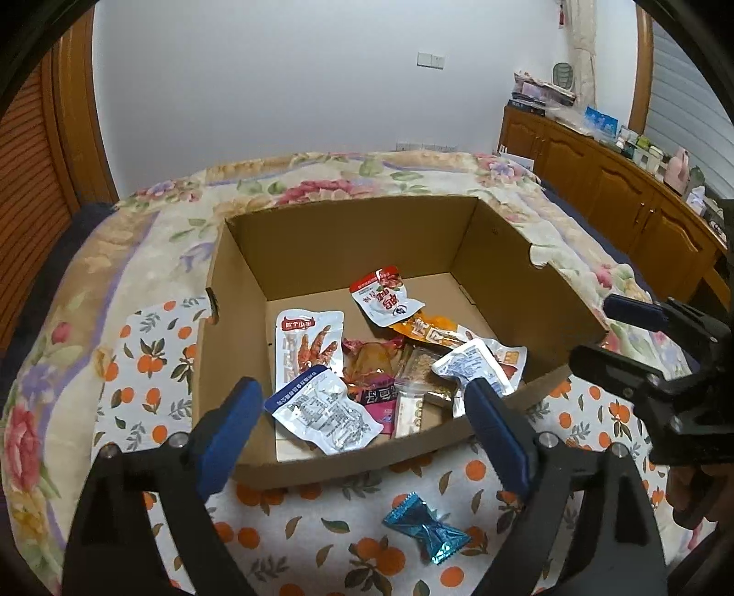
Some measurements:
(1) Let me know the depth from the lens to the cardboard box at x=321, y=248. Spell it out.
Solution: Three hundred twenty-one millimetres.
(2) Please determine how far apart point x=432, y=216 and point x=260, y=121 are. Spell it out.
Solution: One thousand four hundred fifty millimetres.
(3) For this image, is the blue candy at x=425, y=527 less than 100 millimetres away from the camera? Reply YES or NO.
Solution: NO.
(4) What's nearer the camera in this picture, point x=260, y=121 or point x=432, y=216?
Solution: Point x=432, y=216.
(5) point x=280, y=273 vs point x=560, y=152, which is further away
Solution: Point x=560, y=152.
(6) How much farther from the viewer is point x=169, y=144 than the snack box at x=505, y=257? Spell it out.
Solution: Eight hundred thirty-nine millimetres.
